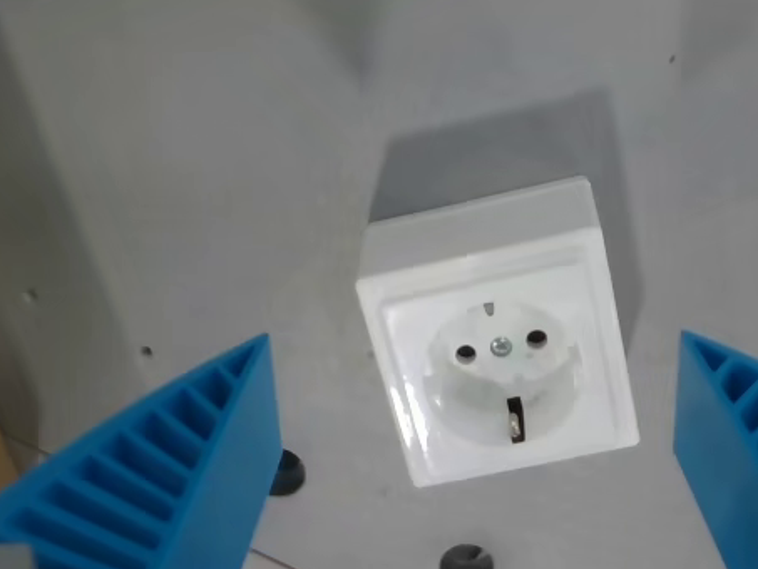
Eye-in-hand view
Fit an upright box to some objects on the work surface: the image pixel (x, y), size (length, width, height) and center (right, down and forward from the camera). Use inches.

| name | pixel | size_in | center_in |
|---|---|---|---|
| white power socket | [492, 325] | [2.4, 2.4, 1.9] | [1.3, 0.4, 10.7] |

